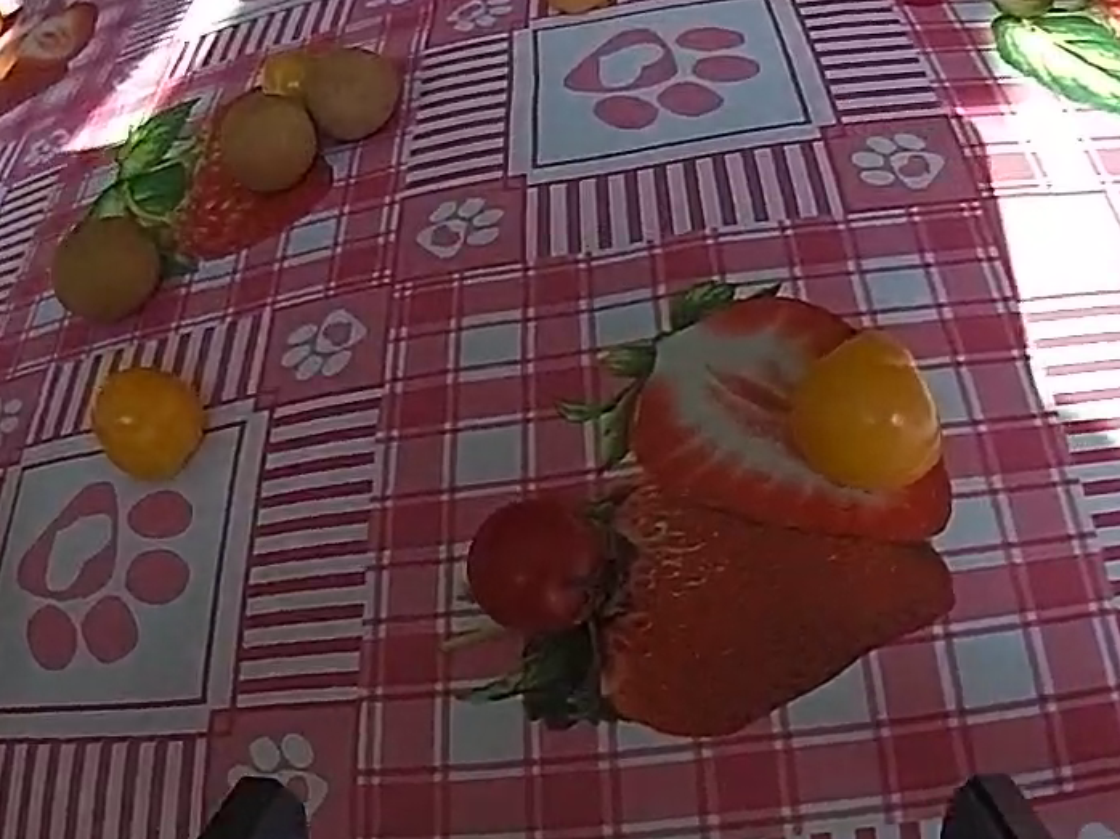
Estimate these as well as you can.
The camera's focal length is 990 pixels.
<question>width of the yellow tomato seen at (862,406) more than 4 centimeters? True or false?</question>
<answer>False</answer>
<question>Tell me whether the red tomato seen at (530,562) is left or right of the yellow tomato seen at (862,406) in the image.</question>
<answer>Left</answer>
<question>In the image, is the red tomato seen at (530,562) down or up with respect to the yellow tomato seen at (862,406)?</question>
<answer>Down</answer>
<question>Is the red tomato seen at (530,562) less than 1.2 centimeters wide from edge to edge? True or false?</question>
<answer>False</answer>
